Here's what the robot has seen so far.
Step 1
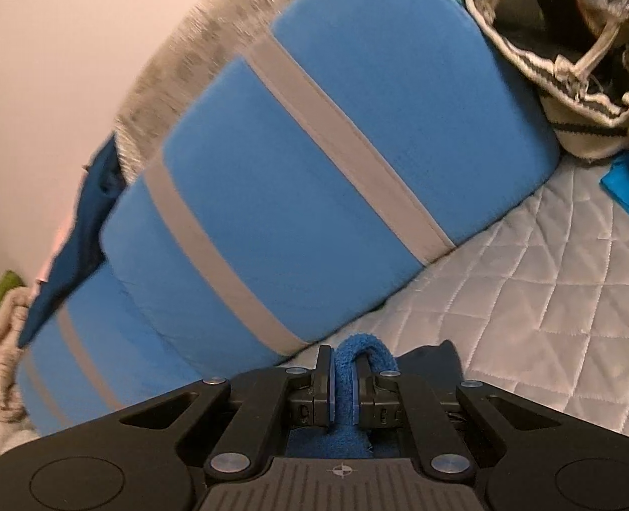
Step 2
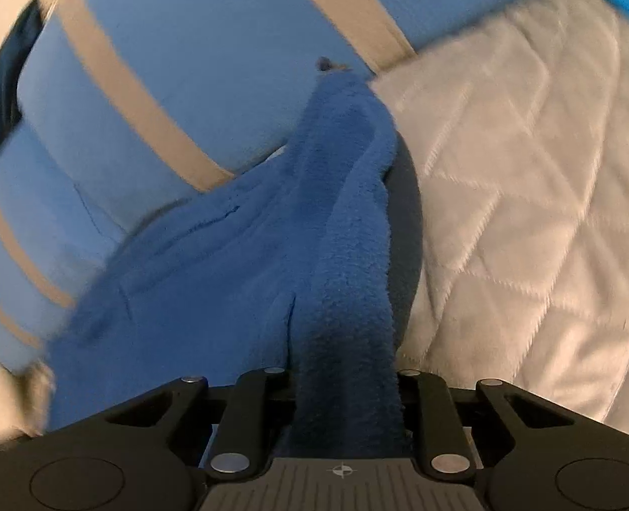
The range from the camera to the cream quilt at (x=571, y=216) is 0.136 meters.
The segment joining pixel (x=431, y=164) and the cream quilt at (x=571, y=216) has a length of 0.084 meters.
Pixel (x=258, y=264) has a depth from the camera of 0.224 meters.
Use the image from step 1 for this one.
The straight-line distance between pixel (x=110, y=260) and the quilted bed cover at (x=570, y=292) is 0.583 meters.
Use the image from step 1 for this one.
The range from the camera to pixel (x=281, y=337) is 0.460 meters.
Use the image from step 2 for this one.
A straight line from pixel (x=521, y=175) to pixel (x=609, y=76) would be 0.093 meters long.
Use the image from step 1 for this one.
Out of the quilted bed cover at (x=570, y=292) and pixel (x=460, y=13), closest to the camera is the quilted bed cover at (x=570, y=292).
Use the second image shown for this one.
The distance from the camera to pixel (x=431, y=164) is 0.197 meters.
